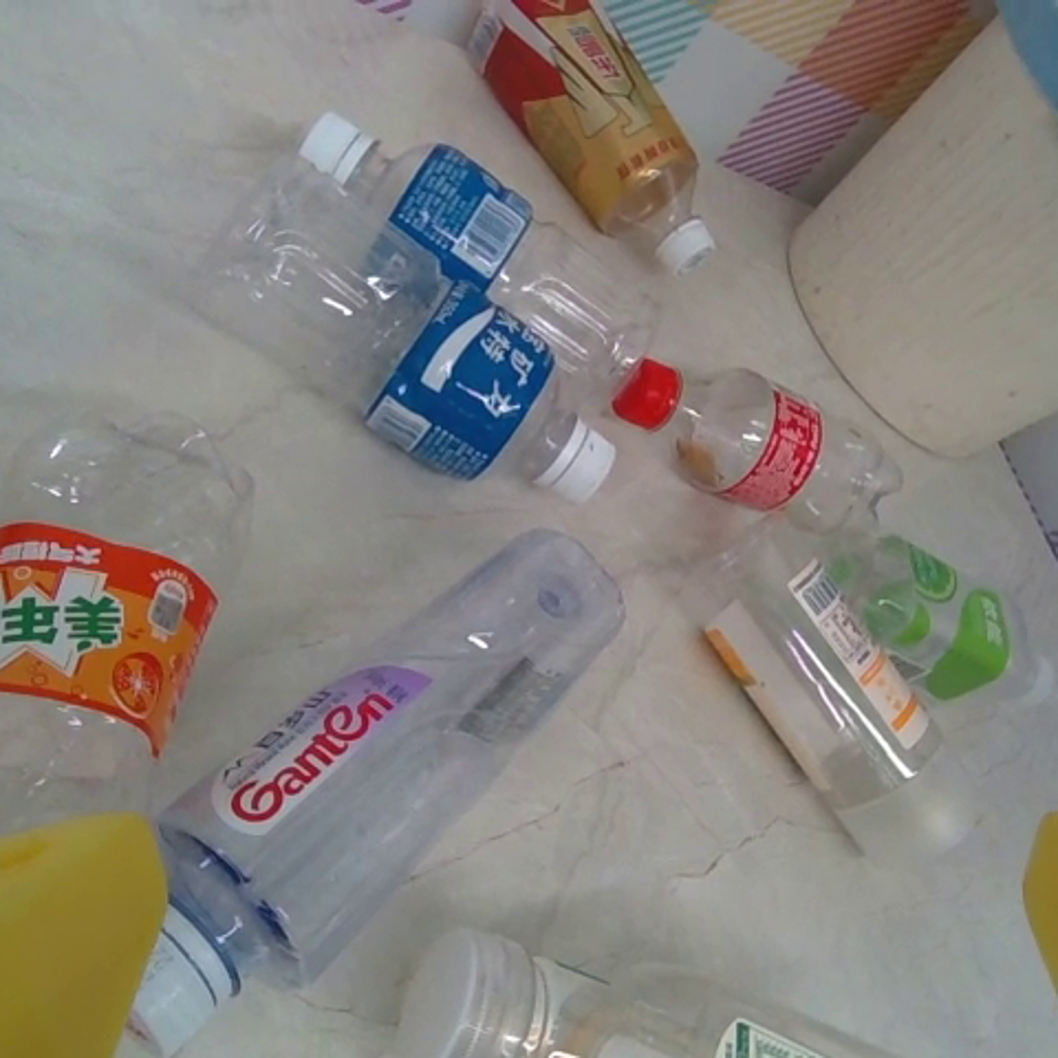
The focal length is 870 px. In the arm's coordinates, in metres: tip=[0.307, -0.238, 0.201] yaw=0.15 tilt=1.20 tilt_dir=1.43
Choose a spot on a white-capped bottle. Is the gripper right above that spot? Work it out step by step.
White-capped bottle: pixel (591, 314)
Where the gripper would land: (205, 1019)
Error right in the picture ≈ 0.081 m
Error up in the picture ≈ 0.257 m
Picture right, in the arm's axes = (cos(yaw), sin(yaw)) = (cos(0.15), sin(0.15)) = (0.989, 0.149)
Picture up, in the arm's axes = (-sin(yaw), cos(yaw)) = (-0.149, 0.989)
Move = error right · picture right + error up · picture up = 0.081 · (0.989, 0.149) + 0.257 · (-0.149, 0.989) = (0.042, 0.266) m
Target = tip + move = (0.307, -0.238) + (0.042, 0.266) = (0.349, 0.028) m
Distance to move = √(0.042² + 0.266²) = 0.269 m
Lined up (within 0.02 m)? 0.269 ≥ 0.02, so no
